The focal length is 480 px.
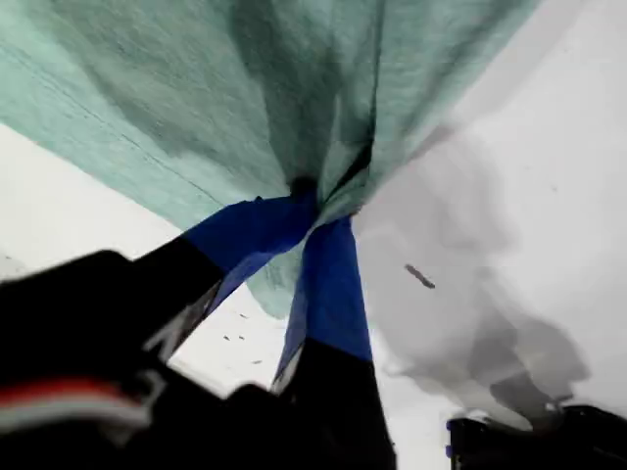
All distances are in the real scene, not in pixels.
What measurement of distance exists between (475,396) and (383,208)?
146 mm

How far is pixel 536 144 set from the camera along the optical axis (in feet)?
0.424

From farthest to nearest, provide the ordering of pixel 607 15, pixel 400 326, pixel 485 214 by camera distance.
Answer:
1. pixel 400 326
2. pixel 485 214
3. pixel 607 15

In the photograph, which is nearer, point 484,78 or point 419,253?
point 484,78

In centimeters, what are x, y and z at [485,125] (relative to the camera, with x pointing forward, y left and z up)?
(12.8, -4.6, 2.9)

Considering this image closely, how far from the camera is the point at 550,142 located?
12.8 cm

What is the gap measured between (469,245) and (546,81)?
6.3 cm

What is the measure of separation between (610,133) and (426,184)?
0.048 m

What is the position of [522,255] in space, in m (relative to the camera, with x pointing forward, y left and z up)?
(0.164, -0.072, -0.007)

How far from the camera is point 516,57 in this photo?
0.368ft

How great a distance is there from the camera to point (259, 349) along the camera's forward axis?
261 millimetres

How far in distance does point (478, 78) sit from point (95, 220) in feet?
0.512

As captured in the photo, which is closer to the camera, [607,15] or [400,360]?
[607,15]

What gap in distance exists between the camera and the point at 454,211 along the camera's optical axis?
15.4 cm

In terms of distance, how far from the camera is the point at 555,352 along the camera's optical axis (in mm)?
209

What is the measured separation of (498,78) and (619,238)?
2.85 inches

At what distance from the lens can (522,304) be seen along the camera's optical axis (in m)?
0.186

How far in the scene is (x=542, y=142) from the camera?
128 millimetres

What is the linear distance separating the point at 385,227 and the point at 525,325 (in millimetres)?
80

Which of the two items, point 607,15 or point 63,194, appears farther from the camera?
point 63,194

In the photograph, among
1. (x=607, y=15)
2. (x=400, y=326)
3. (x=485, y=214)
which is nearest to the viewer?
(x=607, y=15)

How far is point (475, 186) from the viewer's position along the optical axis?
0.144 m

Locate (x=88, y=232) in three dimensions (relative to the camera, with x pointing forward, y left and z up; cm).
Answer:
(20.6, 9.4, 0.1)
